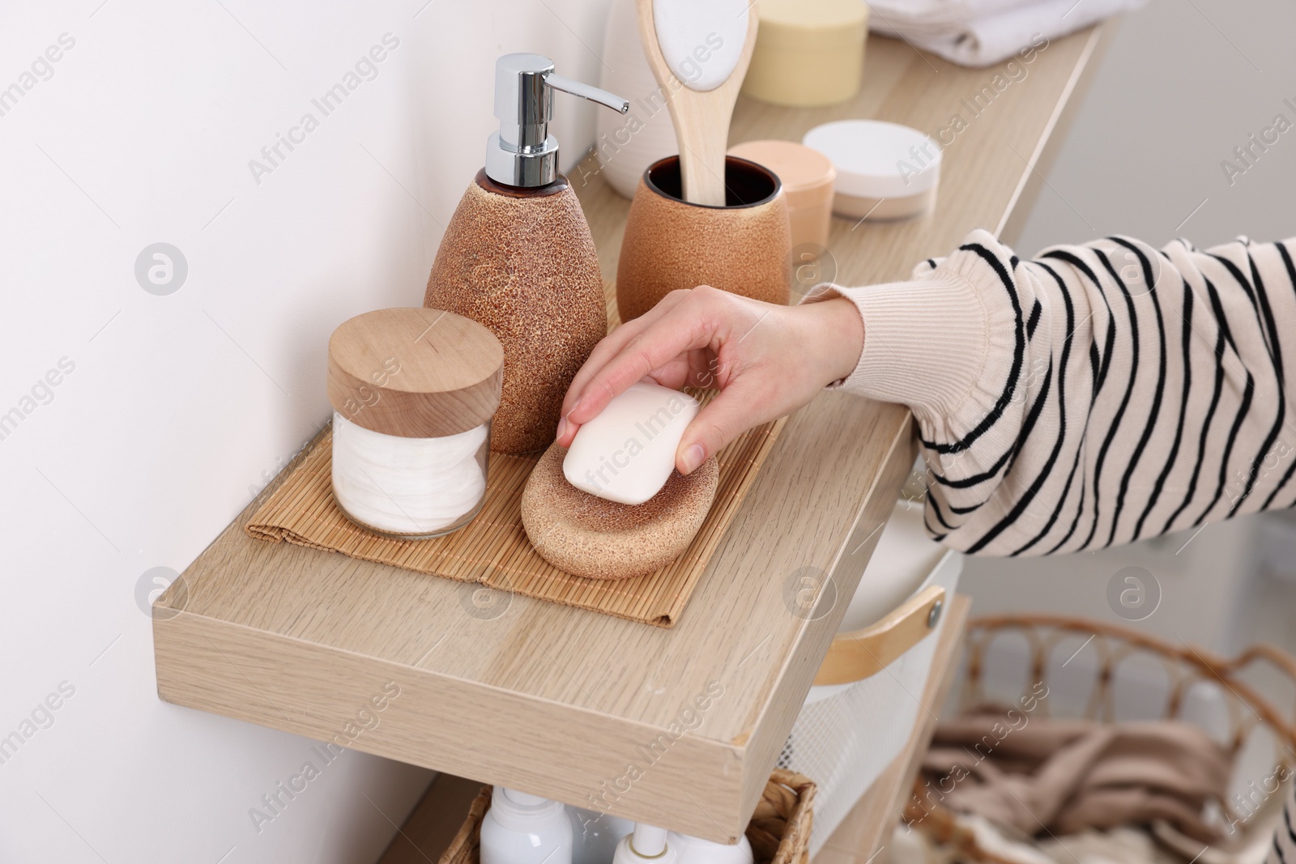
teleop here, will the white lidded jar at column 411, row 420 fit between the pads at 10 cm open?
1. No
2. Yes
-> 2.
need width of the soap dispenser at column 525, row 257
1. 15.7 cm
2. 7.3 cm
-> 2.
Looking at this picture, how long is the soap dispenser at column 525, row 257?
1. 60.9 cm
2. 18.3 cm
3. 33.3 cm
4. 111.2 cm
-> 2.
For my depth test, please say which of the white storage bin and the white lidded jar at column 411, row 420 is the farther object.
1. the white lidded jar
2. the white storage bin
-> 2.
